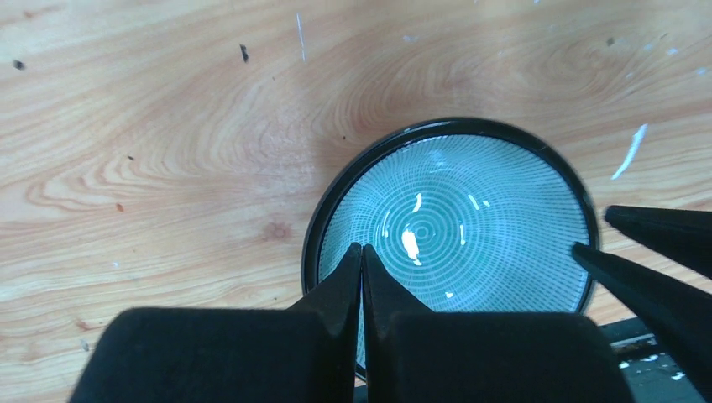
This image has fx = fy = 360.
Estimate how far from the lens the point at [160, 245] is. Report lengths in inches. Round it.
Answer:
8 in
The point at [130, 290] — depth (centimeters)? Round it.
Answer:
21 cm
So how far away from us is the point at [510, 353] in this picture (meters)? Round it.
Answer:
0.03 m
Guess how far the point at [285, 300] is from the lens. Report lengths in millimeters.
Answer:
218 mm
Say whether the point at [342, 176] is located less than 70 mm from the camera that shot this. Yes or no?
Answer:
no
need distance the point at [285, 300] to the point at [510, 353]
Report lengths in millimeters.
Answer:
200 mm
